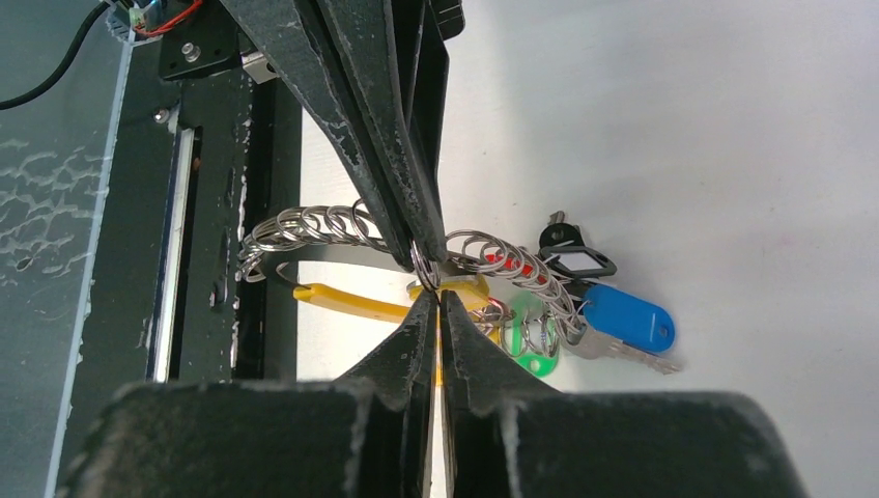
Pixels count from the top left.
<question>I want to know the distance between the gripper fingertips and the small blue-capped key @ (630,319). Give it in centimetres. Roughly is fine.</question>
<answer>roughly 10 centimetres</answer>
